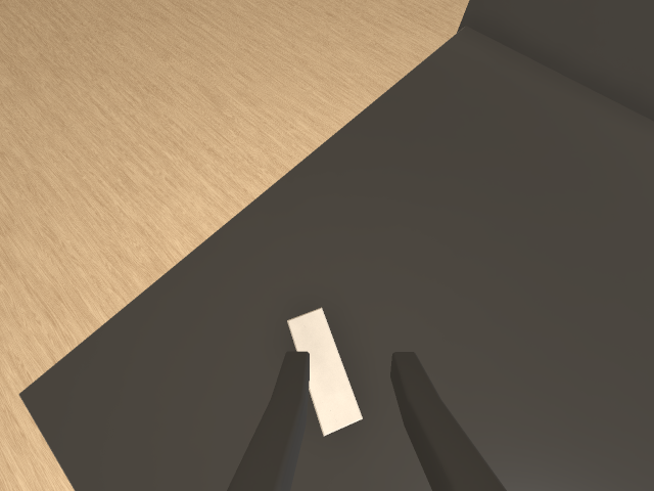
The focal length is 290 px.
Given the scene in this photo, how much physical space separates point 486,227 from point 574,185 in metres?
0.14

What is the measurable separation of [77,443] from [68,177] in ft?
4.63

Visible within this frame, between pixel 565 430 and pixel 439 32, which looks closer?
pixel 565 430

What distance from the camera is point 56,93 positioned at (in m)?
1.45

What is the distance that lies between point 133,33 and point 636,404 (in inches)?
93.57

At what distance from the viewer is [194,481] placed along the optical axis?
26.1cm

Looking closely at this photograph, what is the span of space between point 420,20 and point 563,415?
6.800 ft

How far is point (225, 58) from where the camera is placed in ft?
5.12

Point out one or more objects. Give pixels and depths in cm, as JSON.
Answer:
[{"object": "block", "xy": [325, 372], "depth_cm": 27.2}]

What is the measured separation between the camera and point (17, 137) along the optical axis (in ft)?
4.41

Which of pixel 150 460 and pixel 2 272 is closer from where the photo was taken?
pixel 150 460

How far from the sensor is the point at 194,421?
0.914 ft

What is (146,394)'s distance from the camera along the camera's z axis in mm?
288

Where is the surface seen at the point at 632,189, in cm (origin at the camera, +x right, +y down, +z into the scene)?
(40.5, -7.4, 38.4)

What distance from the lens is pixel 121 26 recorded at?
5.464 ft

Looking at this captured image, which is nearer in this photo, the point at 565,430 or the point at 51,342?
the point at 565,430

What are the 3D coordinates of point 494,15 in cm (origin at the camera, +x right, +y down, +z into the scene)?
(27.7, -38.0, 48.0)

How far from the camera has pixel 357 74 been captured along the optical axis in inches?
59.84
